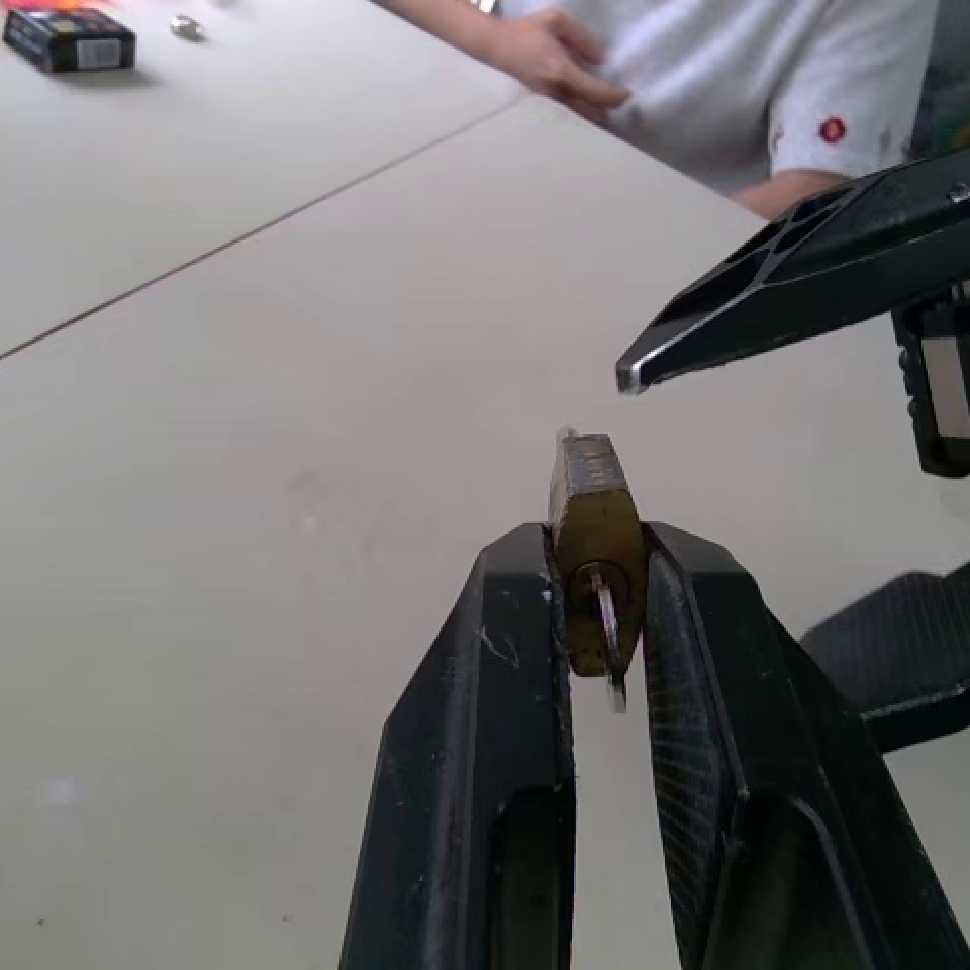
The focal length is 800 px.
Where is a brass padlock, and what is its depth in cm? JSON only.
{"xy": [593, 532], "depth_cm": 9.3}
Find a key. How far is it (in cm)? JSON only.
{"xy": [609, 621], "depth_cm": 9.3}
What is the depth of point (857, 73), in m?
0.696
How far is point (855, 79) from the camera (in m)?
0.697
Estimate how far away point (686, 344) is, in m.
0.105
